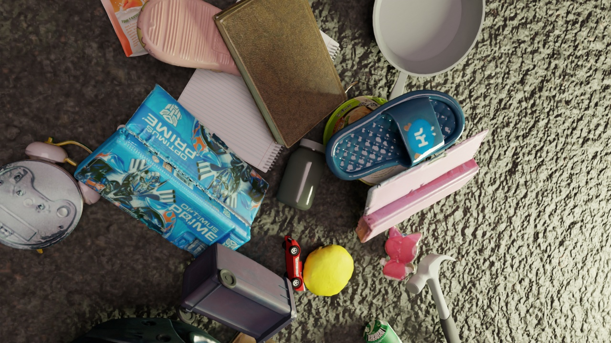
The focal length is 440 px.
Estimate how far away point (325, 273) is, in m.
0.73
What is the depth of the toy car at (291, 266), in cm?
72.9
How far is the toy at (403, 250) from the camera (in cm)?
79.5
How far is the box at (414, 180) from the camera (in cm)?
72.9
